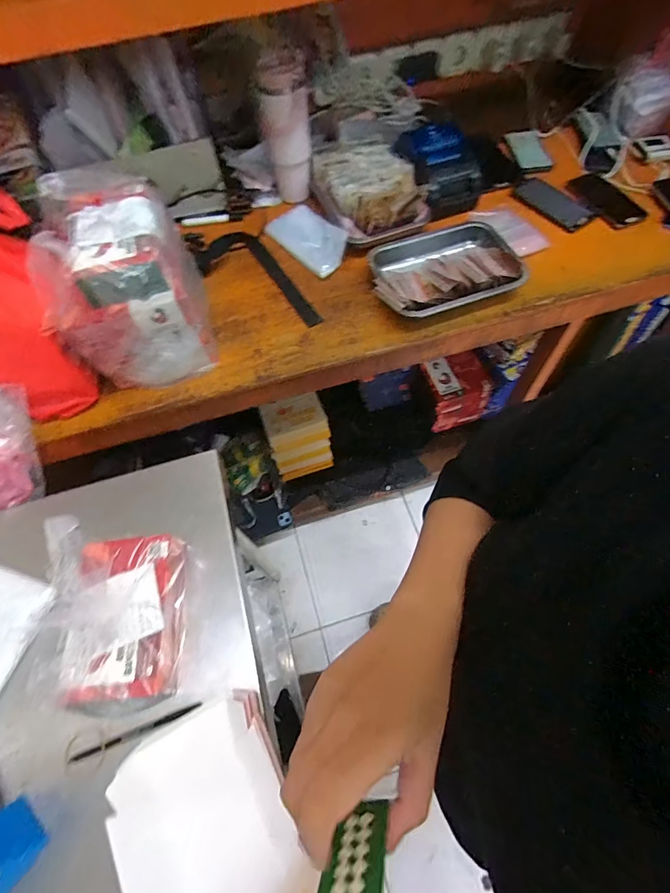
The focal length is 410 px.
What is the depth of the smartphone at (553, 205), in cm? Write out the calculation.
Opposite edges: (518, 181), (586, 225)
Actual size across the line of sight ≈ 17.1 cm
Size in pixels = √((586 − 518)² + (225 − 181)²) = 81 px
Distance = focal length × actual size / size in pixels = 410 × 17.1 / 81 = 86.6 cm
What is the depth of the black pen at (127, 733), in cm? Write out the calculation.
Opposite edges: (67, 761), (200, 706)
Actual size across the line of sight ≈ 16.3 cm
Size in pixels = √((200 − 67)² + (761 − 706)²) = 144 px
Distance = focal length × actual size / size in pixels = 410 × 16.3 / 144 = 46.4 cm
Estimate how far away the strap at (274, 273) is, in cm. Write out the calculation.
Opposite edges: (191, 252), (320, 317)
Actual size across the line of sight ≈ 28.3 cm
Size in pixels = √((320 − 191)² + (317 − 252)²) = 144 px
Distance = focal length × actual size / size in pixels = 410 × 28.3 / 144 = 80.6 cm
